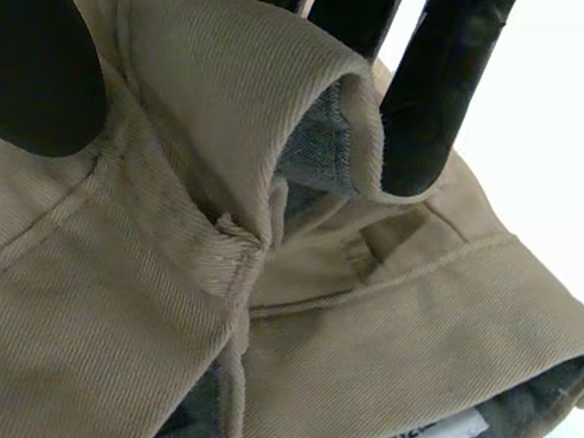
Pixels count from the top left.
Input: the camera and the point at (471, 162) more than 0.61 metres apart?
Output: No.
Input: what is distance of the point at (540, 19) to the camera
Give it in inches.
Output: 15.5 inches.
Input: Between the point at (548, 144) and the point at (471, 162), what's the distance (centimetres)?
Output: 5.6 centimetres.
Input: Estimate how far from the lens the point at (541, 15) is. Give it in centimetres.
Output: 39.8 centimetres.
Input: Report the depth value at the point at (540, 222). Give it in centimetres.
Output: 25.9 centimetres.
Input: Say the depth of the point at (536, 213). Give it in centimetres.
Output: 26.2 centimetres.
